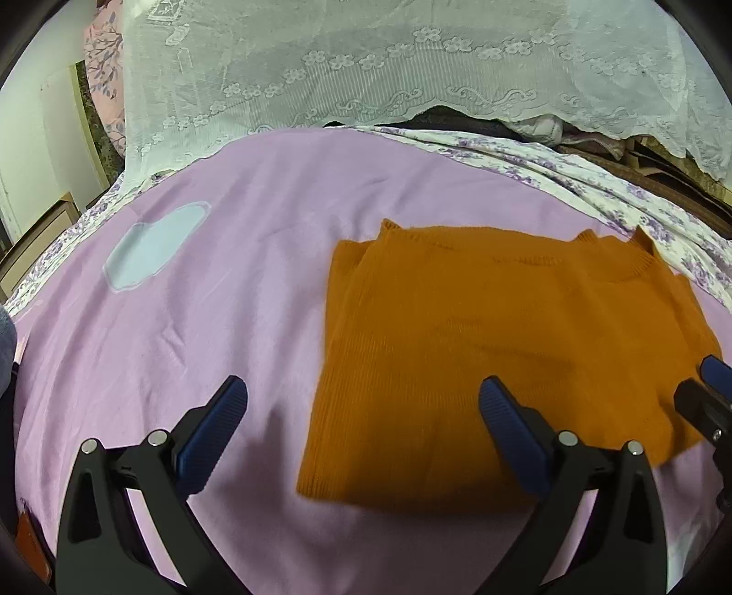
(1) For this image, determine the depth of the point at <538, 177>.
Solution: The photo places the point at <538, 177> at a depth of 0.29 m.
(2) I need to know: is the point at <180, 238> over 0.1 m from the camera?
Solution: Yep
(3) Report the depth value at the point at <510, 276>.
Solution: The camera depth at the point at <510, 276> is 0.17 m.
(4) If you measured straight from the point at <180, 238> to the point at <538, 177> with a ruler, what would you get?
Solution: Going straight from the point at <180, 238> to the point at <538, 177> covers 0.44 m.
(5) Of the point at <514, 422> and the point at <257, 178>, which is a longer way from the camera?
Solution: Given the point at <514, 422> and the point at <257, 178>, the farther one from the lens is the point at <257, 178>.
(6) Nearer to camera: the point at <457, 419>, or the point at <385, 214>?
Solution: Looking at the point at <457, 419> and the point at <385, 214>, what sits nearer the lens is the point at <457, 419>.
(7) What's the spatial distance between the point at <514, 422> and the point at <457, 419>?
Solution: The direct distance between the point at <514, 422> and the point at <457, 419> works out to 0.04 m.
